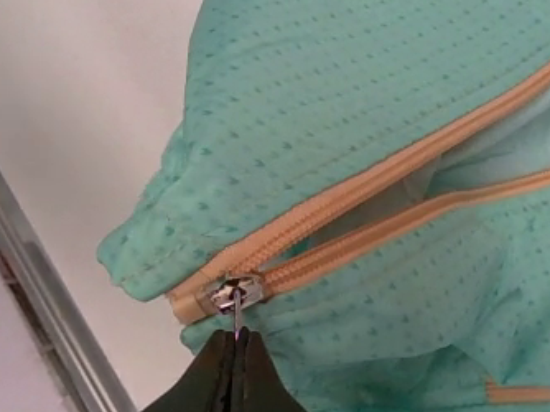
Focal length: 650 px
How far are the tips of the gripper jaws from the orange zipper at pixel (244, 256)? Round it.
0.02 m

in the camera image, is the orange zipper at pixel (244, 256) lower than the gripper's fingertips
no

